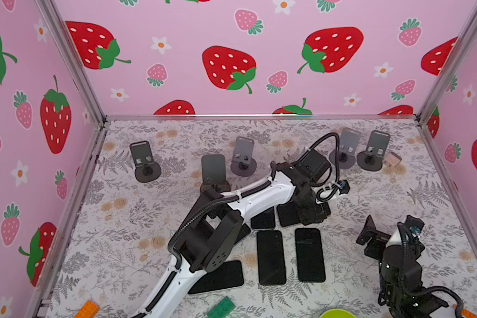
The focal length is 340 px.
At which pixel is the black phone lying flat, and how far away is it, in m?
(269, 243), 0.927 m
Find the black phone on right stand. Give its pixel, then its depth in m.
(310, 265), 0.876 m
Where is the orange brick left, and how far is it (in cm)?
(84, 315), 80.0 cm
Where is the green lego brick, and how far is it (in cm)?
(226, 306), 81.8 cm
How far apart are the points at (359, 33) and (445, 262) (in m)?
0.686
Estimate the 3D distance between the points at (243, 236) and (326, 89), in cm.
58.4
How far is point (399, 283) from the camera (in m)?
0.641
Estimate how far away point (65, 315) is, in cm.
81.5
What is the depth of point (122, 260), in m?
0.902
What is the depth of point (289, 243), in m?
0.935
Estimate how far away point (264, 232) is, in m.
0.948
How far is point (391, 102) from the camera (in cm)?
123.1
